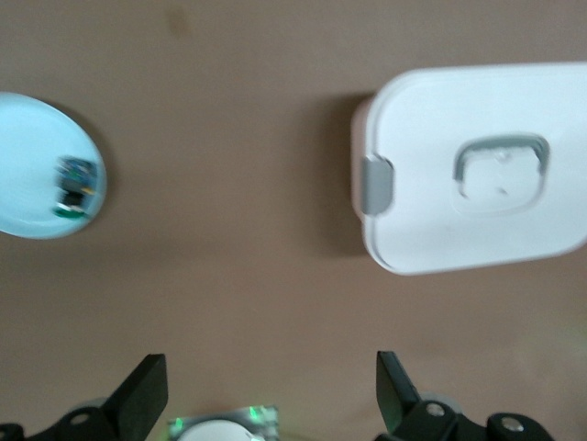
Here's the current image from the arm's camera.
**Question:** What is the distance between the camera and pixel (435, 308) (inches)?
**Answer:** 25.7 in from the camera.

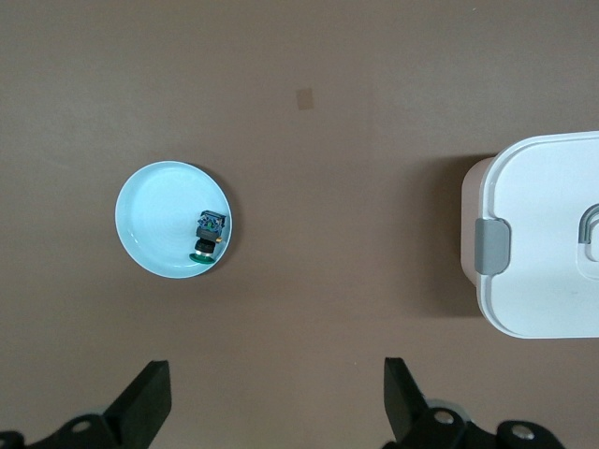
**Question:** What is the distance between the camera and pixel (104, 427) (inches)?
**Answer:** 4.0 in from the camera.

